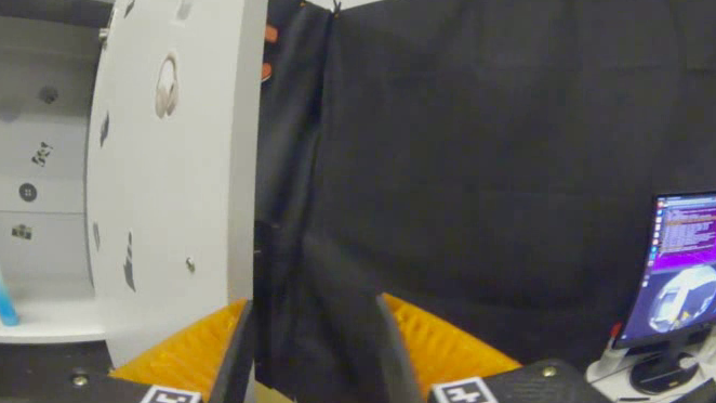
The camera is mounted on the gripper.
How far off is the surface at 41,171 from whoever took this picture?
Depth: 497 millimetres.
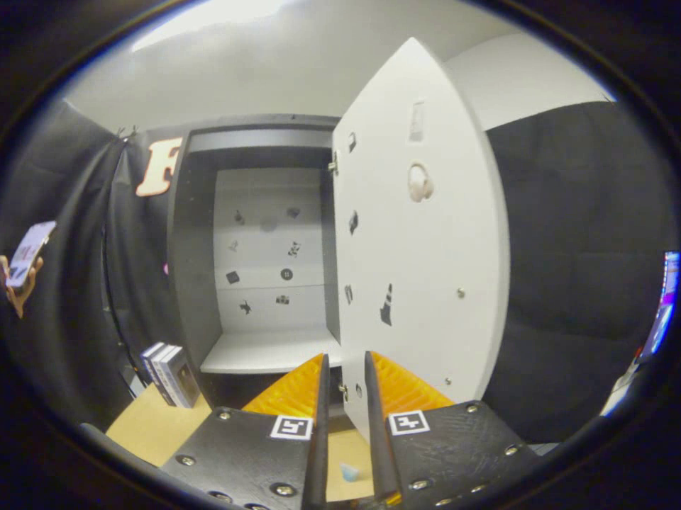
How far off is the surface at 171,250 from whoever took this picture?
Depth: 376 millimetres.
